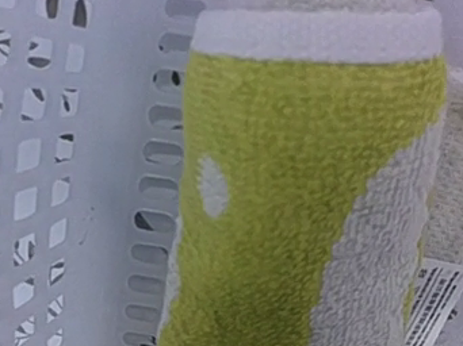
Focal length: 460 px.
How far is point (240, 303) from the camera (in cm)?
8.3
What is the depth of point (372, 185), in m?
0.076
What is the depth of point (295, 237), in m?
0.079
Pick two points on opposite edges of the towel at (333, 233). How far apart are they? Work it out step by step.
Physical span ~ 4.7 cm
Edges: (181, 218), (418, 242)
Span in the image = sqrt((418 - 181)**2 + (242 - 218)**2) = 238 px
